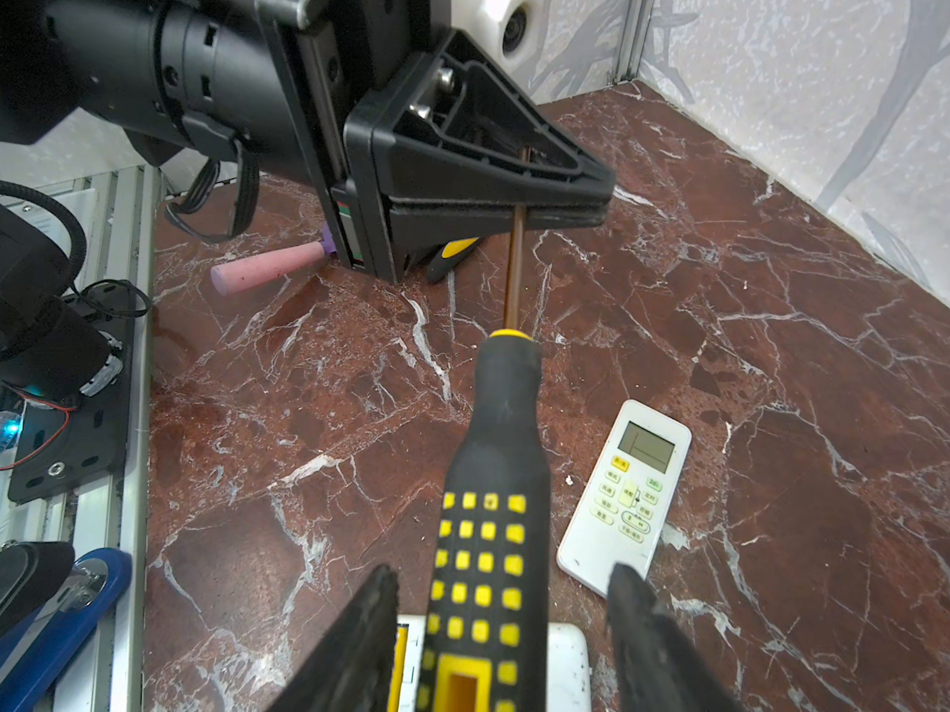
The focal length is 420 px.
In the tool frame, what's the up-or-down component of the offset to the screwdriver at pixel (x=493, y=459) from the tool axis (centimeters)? up by 2.2 cm
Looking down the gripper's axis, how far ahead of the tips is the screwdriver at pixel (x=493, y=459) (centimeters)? approximately 1.4 cm
